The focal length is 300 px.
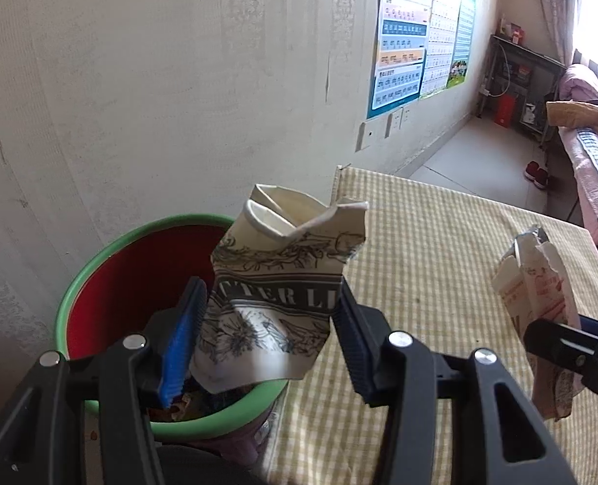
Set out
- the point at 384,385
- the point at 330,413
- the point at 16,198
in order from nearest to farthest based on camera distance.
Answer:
the point at 384,385 < the point at 330,413 < the point at 16,198

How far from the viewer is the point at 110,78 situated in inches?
10.70

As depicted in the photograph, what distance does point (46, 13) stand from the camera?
0.524 ft

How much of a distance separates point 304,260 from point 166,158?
38.1 centimetres

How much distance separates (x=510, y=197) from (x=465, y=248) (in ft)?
4.230

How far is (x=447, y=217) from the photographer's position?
40.8 centimetres

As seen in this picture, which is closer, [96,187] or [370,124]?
[96,187]

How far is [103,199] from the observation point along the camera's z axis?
1.179 ft

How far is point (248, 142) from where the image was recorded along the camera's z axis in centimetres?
51.0

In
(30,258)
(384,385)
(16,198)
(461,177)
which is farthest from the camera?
(461,177)

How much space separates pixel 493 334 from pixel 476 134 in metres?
2.038

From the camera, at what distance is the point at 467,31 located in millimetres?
1100

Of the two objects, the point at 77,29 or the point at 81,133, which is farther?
the point at 81,133

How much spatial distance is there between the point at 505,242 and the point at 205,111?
0.497 m

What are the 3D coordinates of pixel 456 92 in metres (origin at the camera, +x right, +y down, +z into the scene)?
(0.920, -0.806, 1.377)

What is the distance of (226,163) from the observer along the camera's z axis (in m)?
0.499

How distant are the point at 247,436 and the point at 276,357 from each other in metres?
0.169

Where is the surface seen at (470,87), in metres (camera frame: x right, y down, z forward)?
(1.195, -0.989, 1.593)

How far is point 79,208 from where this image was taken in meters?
0.337

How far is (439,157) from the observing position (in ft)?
4.819

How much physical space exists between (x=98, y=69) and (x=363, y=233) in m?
0.356

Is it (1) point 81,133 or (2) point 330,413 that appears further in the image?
(1) point 81,133

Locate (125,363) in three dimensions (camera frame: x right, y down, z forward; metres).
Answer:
(-0.044, 0.034, 0.066)
